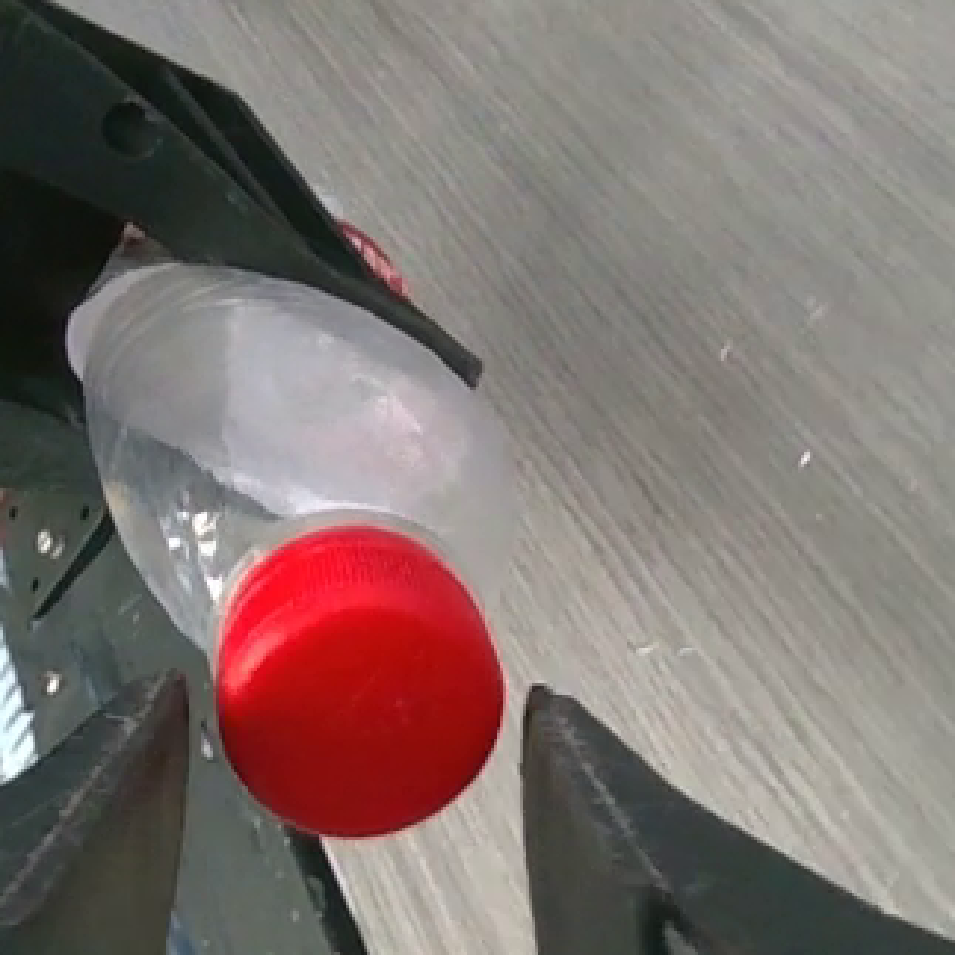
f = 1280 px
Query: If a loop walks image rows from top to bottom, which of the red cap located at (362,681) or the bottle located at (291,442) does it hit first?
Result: the bottle
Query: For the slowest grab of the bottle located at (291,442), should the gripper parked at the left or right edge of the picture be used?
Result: right
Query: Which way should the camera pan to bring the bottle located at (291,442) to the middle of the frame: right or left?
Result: left
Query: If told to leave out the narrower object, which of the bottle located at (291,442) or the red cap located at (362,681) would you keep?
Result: the bottle
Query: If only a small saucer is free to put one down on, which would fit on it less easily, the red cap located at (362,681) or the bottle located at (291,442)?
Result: the bottle
